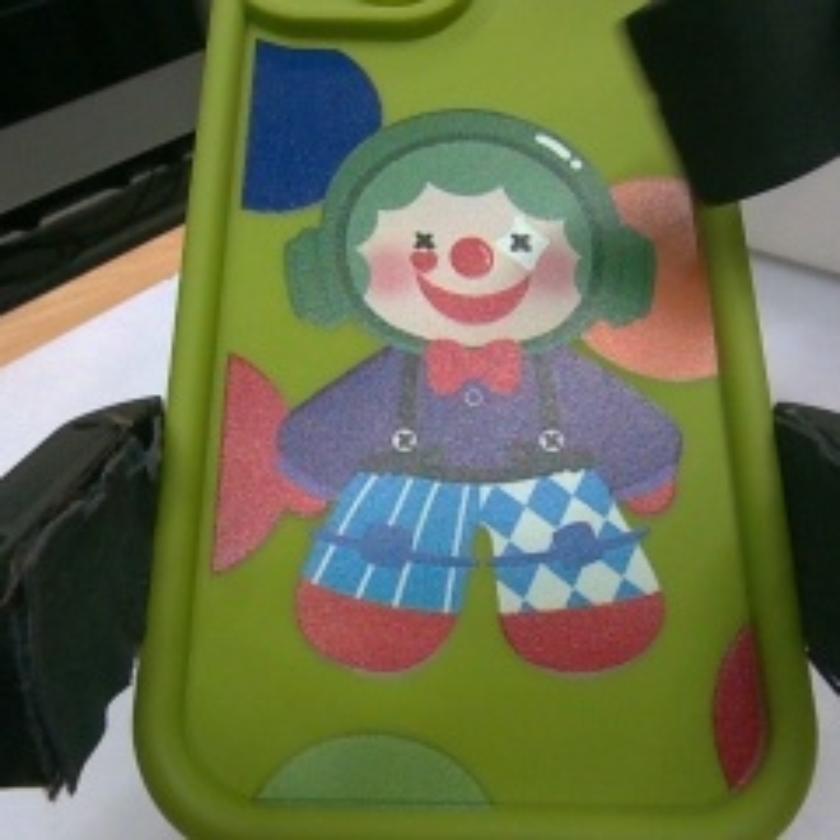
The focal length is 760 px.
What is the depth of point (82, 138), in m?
1.592
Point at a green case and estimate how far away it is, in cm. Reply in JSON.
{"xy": [477, 649], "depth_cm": 8.1}
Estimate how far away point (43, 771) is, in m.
0.064
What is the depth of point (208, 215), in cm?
9.5
